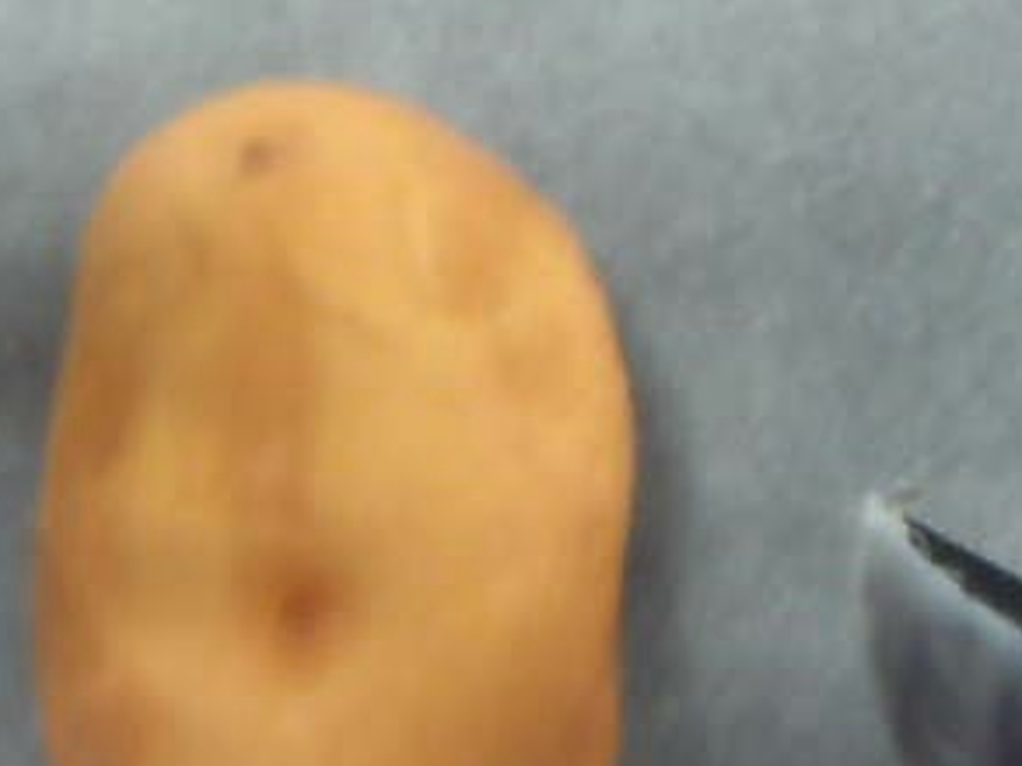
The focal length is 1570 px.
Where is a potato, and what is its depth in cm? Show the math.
Pixel: (341, 477)
Endpoints: (40, 532), (620, 563)
Span in pixels = sqrt((620 - 40)**2 + (563 - 532)**2) = 581 px
Real span ~ 5.5 cm
Depth = focal length * real span / span in pixels = 1570 * 5.5 / 581 = 14.9 cm
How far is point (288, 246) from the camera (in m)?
0.147
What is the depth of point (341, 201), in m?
0.149
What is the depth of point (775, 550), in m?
0.193
